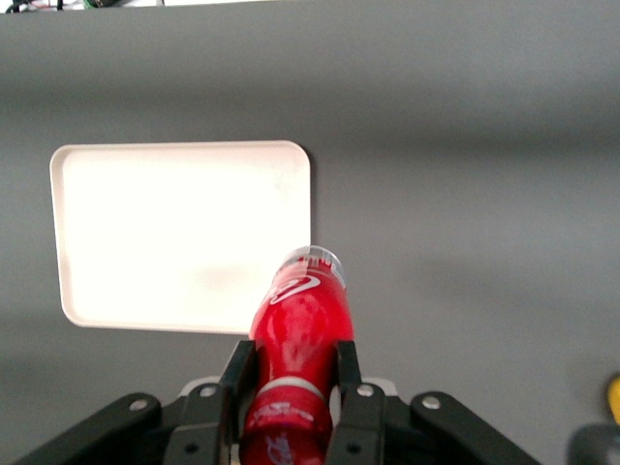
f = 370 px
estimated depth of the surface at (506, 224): 49.1 centimeters
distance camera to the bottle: 14.3 centimeters
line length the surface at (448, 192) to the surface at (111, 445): 47.4 centimeters
